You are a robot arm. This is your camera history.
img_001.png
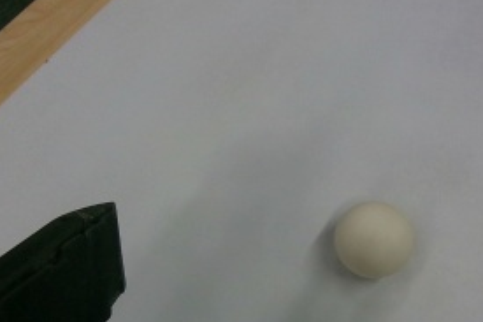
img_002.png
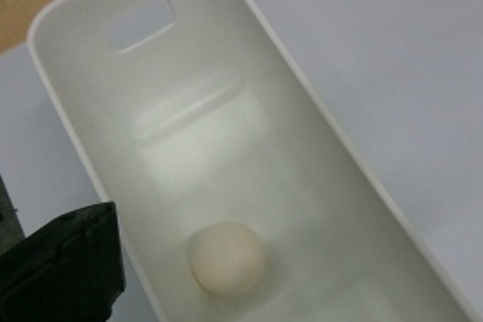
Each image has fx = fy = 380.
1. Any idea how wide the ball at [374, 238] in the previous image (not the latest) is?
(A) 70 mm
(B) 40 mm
(B) 40 mm
